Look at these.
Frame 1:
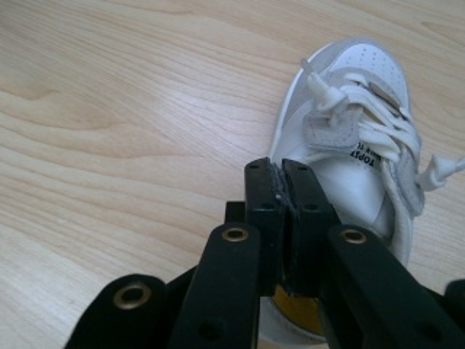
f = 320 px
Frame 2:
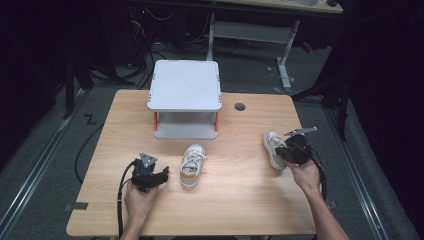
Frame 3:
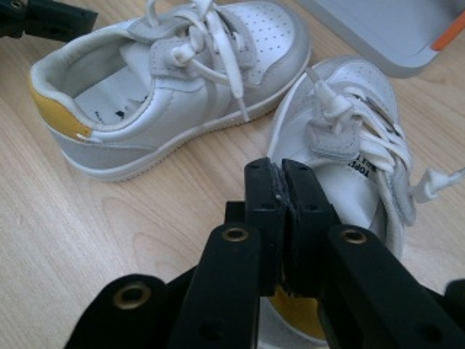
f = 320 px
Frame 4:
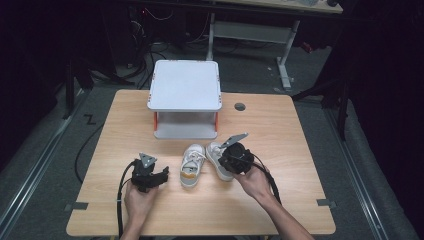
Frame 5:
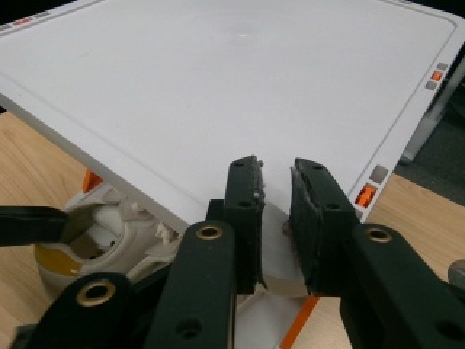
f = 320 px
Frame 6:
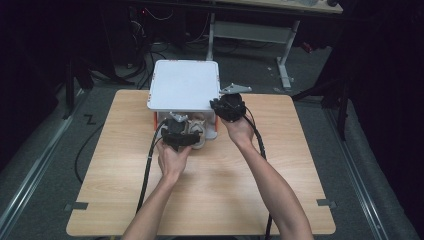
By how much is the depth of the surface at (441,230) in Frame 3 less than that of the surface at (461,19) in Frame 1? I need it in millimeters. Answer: 31mm.
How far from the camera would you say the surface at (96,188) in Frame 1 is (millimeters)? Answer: 189mm.
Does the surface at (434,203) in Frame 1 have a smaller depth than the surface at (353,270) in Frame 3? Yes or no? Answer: No.
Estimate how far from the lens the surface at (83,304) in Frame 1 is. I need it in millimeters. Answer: 168mm.
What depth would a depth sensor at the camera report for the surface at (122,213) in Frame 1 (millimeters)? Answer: 183mm.
